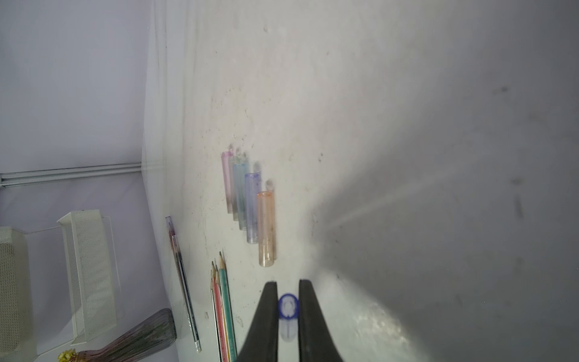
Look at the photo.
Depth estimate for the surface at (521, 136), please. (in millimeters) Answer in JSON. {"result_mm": 50}
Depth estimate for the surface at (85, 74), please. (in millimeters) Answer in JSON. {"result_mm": 425}
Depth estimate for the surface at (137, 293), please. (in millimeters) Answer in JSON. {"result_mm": 715}
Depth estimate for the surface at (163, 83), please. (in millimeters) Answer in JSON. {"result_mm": 325}
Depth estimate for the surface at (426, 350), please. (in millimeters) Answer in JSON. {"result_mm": 73}
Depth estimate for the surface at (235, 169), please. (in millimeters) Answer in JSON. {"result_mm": 153}
